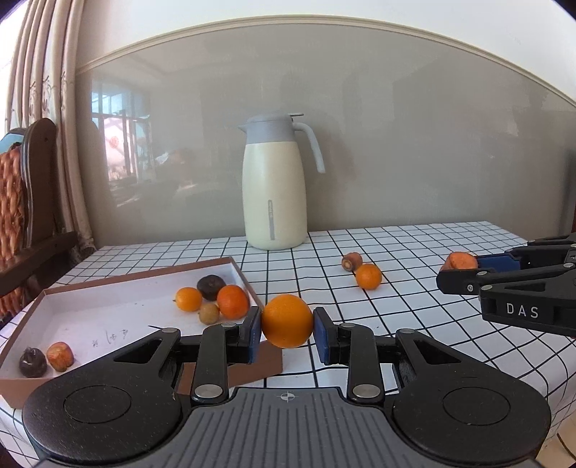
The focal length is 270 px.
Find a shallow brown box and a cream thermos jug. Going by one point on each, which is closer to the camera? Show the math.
Shallow brown box: at (90, 284), depth ~ 32.9 cm
Cream thermos jug: at (274, 187), depth ~ 50.5 cm
Compare the depths: 32.9 < 50.5
Closer to the camera: shallow brown box
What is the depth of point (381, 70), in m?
0.55
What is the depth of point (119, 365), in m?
0.06
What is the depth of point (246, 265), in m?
0.49
